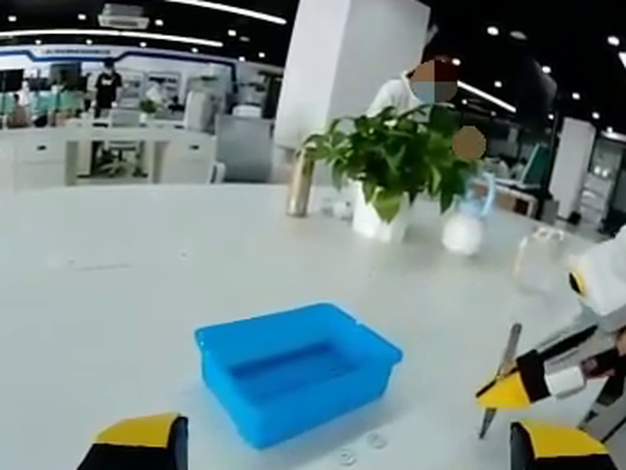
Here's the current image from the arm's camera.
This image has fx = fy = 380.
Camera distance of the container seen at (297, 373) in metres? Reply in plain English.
Approximately 0.38 m.
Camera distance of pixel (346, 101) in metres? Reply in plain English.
Approximately 3.12 m.
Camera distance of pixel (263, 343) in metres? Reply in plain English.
Approximately 0.38 m.
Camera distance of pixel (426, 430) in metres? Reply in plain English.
Approximately 0.31 m.
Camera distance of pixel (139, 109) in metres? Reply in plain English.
Approximately 4.56 m.
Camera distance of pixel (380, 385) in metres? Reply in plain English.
Approximately 0.35 m.
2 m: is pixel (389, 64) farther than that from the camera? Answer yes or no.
yes
